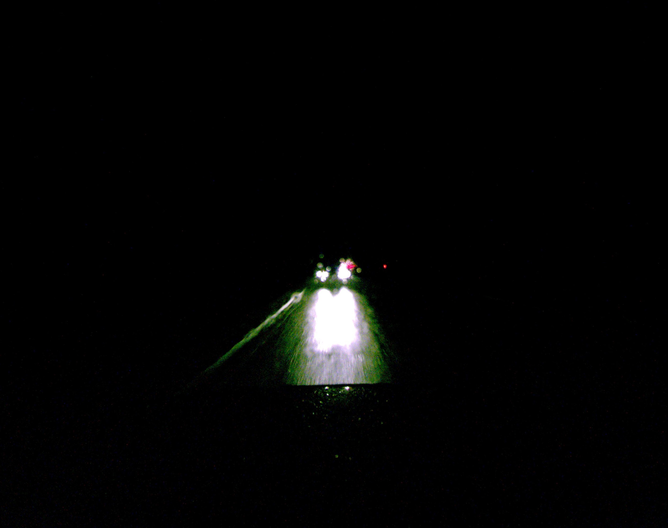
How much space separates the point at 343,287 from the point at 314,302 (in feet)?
23.2

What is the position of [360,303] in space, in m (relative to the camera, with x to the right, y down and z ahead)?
(1.04, 1.50, 9.62)

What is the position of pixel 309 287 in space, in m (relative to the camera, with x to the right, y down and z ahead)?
(-1.77, 1.43, 15.92)

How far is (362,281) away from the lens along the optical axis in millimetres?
20668

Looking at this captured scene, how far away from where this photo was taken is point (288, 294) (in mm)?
12594

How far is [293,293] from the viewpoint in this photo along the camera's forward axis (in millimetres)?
12614

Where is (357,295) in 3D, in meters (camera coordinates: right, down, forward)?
(1.15, 1.48, 12.06)

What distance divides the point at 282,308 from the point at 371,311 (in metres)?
3.19

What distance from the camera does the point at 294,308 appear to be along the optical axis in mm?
8992

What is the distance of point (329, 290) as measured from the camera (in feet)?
49.4

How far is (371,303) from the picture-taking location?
9.61 meters

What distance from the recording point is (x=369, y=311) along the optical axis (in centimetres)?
811

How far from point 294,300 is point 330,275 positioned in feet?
22.7

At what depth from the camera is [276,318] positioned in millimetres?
7051

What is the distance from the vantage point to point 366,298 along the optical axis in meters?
10.9
